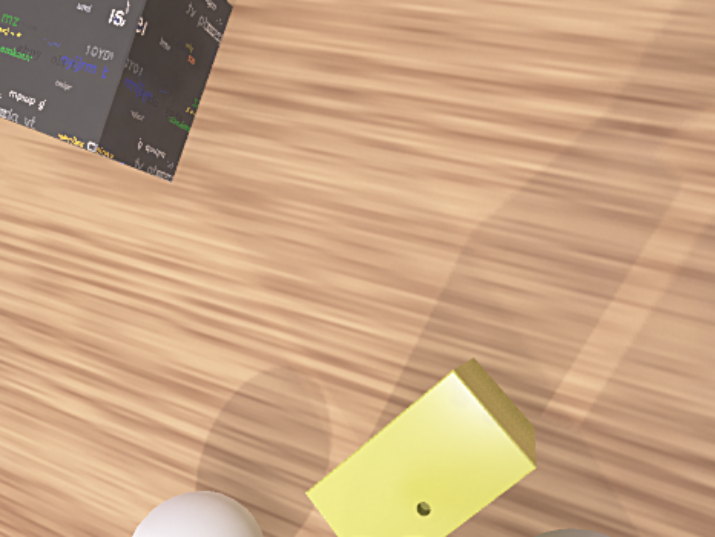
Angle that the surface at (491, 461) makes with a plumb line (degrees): 90
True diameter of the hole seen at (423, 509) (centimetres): 0.4
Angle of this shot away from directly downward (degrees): 17
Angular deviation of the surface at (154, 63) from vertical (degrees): 0
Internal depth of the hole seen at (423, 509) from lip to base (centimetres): 0.6
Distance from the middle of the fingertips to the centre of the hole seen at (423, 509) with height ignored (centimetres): 0.6
